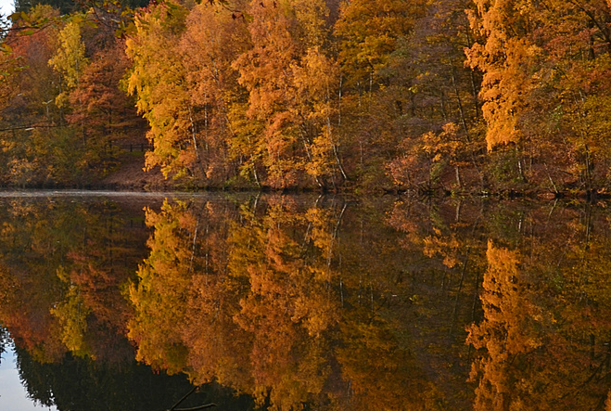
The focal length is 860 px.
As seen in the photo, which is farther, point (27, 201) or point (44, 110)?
point (44, 110)

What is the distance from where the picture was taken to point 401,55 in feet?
113

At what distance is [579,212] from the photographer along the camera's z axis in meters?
23.8

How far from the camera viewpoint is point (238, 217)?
2621 cm

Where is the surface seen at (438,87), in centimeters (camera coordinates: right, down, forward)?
(534, -472, 3397)

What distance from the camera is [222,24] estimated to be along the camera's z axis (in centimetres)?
4369

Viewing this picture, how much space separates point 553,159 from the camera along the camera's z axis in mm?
29808

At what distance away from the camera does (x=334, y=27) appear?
38943mm

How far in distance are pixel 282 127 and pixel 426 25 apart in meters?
9.46

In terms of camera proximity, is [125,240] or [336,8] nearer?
[125,240]

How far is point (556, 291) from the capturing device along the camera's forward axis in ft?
36.0

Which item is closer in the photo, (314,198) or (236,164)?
(314,198)

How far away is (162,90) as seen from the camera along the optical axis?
154ft

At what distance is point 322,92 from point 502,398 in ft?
106

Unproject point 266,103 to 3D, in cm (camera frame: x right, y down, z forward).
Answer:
(-173, -478, 4041)

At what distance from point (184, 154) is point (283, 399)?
40.6 metres

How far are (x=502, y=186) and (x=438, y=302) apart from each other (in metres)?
21.6

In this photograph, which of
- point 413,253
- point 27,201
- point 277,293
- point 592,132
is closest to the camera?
point 277,293

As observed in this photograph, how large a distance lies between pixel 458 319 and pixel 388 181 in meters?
27.5

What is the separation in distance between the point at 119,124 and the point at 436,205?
99.8 feet

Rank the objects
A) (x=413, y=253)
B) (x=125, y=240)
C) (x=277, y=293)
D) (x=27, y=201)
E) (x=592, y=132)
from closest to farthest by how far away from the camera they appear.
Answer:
1. (x=277, y=293)
2. (x=413, y=253)
3. (x=125, y=240)
4. (x=592, y=132)
5. (x=27, y=201)

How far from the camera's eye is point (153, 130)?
4842 centimetres

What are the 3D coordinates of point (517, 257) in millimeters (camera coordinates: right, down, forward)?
(3671, 894, 14571)
